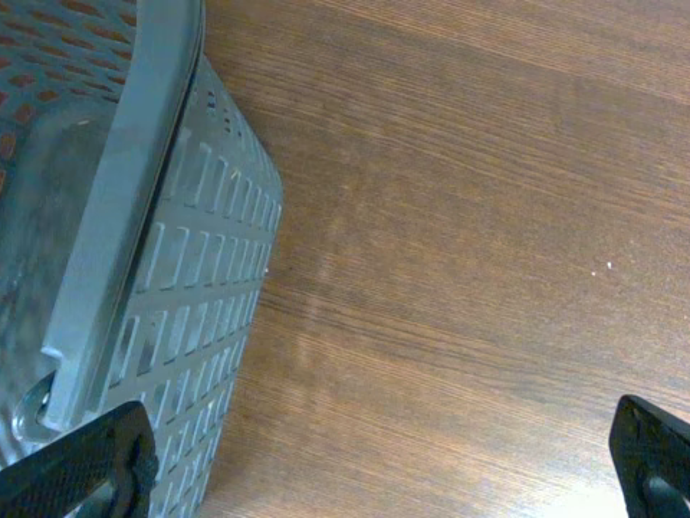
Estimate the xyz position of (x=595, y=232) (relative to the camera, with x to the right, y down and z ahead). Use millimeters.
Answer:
(209, -22, 372)

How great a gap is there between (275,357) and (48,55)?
28.2 cm

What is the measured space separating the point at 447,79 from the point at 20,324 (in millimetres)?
431

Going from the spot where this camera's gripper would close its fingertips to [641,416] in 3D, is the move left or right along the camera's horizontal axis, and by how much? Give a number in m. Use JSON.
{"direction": "right", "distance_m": 0.047}

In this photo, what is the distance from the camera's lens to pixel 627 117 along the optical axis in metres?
0.372

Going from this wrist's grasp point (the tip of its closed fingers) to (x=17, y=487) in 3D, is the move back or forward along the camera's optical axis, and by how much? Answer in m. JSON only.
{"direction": "back", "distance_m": 0.028}

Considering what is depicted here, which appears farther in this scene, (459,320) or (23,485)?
(459,320)

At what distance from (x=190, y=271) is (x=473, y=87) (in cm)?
29.4

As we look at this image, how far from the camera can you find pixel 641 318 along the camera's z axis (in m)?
0.363

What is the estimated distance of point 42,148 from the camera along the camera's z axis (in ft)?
1.442

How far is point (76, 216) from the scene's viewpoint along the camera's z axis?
43.1 cm

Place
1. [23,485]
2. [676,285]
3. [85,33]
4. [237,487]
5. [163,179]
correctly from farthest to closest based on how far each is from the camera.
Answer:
[237,487] → [676,285] → [85,33] → [163,179] → [23,485]

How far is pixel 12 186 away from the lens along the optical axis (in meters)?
0.437

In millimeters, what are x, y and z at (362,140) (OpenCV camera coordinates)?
(16, -103, 406)

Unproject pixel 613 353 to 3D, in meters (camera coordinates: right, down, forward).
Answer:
(0.221, 0.078, 0.366)

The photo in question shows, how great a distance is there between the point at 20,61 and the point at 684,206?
1.729 feet

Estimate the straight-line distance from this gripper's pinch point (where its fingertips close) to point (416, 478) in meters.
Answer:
0.332

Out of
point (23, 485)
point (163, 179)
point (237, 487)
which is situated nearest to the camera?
point (23, 485)

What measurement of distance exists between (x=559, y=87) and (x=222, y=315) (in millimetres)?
328

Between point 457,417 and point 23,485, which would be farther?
point 457,417

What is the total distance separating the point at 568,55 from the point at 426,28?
0.125 metres

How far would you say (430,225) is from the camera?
39.4 centimetres

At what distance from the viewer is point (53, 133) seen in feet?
1.440

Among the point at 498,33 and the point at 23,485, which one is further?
the point at 498,33

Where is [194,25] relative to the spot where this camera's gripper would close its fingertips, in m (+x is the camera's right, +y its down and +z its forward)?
(-0.050, -0.101, 0.043)

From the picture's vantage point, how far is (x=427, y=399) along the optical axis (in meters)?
0.387

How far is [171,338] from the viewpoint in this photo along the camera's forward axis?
220mm
